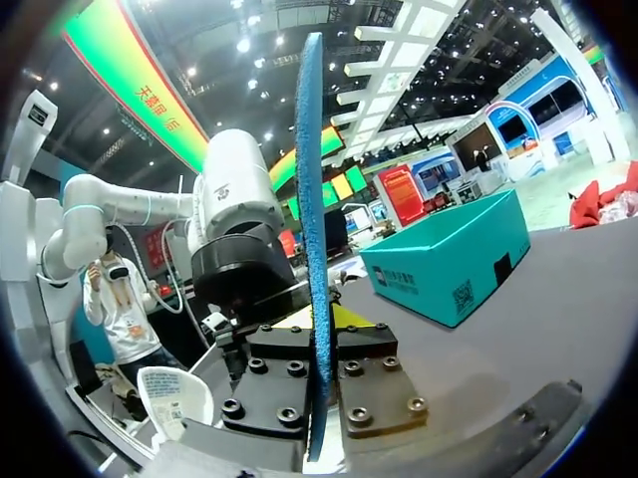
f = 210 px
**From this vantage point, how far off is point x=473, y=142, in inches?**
Around 191.4 in.

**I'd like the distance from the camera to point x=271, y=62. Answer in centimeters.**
It's about 423.5 cm away.

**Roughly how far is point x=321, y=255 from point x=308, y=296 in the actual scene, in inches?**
That's roughly 4.3 in.

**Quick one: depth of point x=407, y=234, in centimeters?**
Looks like 64.6 cm.

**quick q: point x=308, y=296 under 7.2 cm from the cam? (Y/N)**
N

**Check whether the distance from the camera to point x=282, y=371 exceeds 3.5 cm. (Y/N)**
Y

